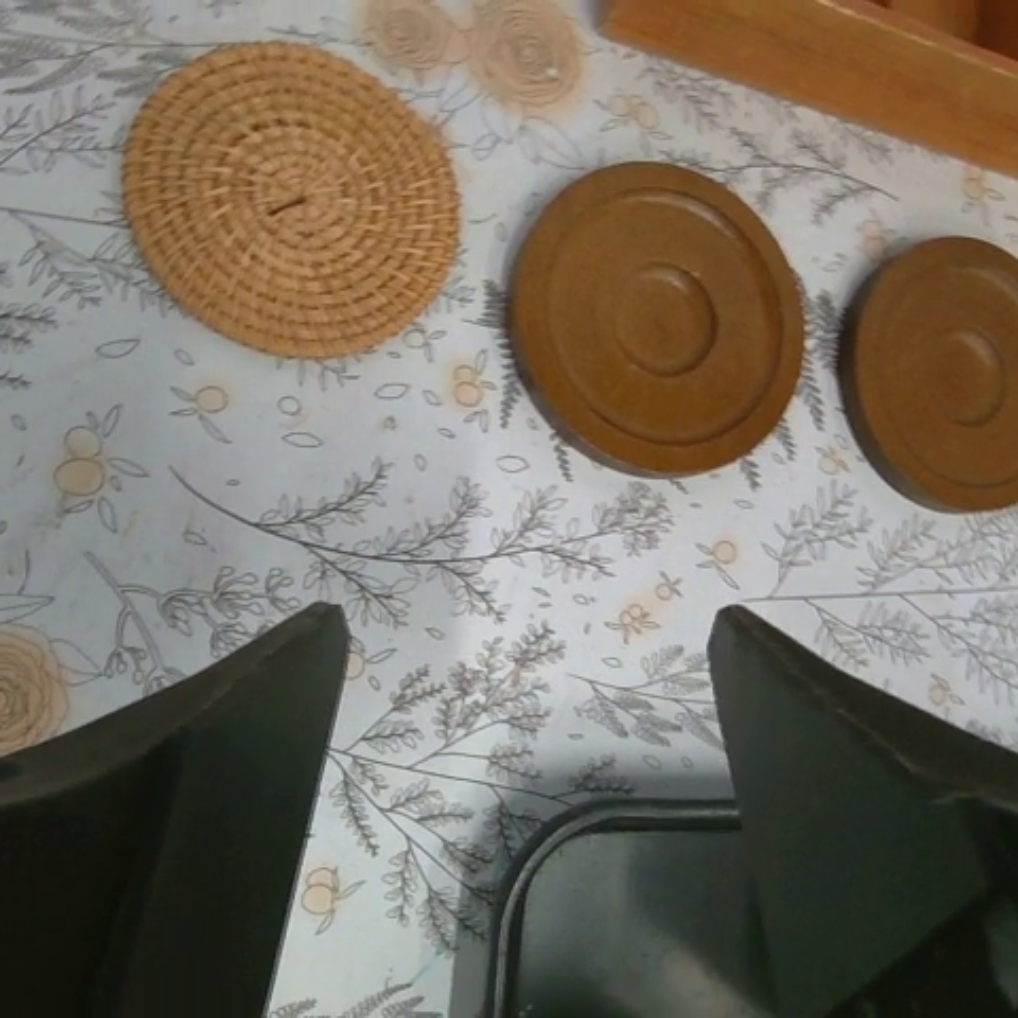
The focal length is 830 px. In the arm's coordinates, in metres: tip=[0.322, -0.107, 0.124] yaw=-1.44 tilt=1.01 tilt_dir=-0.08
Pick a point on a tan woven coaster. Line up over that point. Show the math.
Tan woven coaster: pixel (293, 202)
Spot straight below the gripper: (416, 613)
Error right in the image ≈ -0.041 m
Error up in the image ≈ 0.124 m
Image right, in the arm's axes = (cos(yaw), sin(yaw)) = (cos(-1.44), sin(-1.44)) = (0.130, -0.991)
Image up, in the arm's axes = (-sin(yaw), cos(yaw)) = (0.991, 0.130)
Move = error right × image right + error up × image up = -0.041 × (0.130, -0.991) + 0.124 × (0.991, 0.130) = (0.118, 0.057) m
New position = tip + move = (0.322, -0.107) + (0.118, 0.057) = (0.440, -0.050) m
Length of the move = √(0.118² + 0.057²) = 0.131 m
Lined up to begin with (within 0.02 m)? 0.131 ≥ 0.02, so no
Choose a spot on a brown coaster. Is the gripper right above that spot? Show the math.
Brown coaster: pixel (656, 302)
Spot straight below the gripper: (416, 613)
Error right in the image ≈ 0.080 m
Error up in the image ≈ 0.107 m
Image right, in the arm's axes = (cos(yaw), sin(yaw)) = (cos(-1.44), sin(-1.44)) = (0.130, -0.991)
Image up, in the arm's axes = (-sin(yaw), cos(yaw)) = (0.991, 0.130)
Move = error right × image right + error up × image up = 0.080 × (0.130, -0.991) + 0.107 × (0.991, 0.130) = (0.116, -0.065) m
New position = tip + move = (0.322, -0.107) + (0.116, -0.065) = (0.438, -0.172) m
Length of the move = √(0.116² + (-0.065)²) = 0.133 m
Lined up (within 0.02 m)? 0.133 ≥ 0.02, so no
